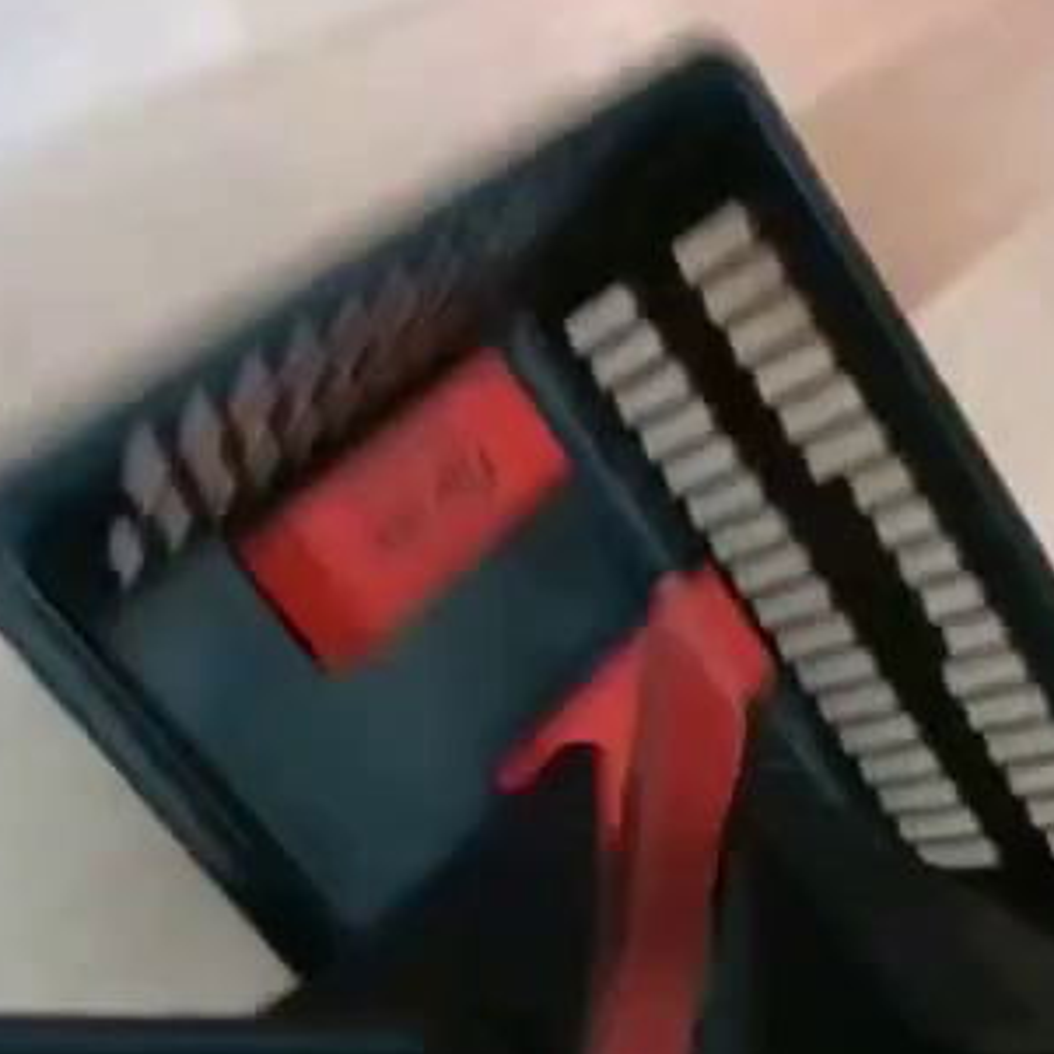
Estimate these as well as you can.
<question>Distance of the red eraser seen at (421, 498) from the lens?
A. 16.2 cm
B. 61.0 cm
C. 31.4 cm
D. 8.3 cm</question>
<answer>A. 16.2 cm</answer>
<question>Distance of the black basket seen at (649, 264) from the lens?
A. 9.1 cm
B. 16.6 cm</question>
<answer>B. 16.6 cm</answer>
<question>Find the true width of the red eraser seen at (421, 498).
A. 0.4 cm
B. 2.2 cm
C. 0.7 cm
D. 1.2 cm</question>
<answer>B. 2.2 cm</answer>
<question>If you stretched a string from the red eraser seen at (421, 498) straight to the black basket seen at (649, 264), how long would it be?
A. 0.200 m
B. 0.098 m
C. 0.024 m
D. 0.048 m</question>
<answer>D. 0.048 m</answer>
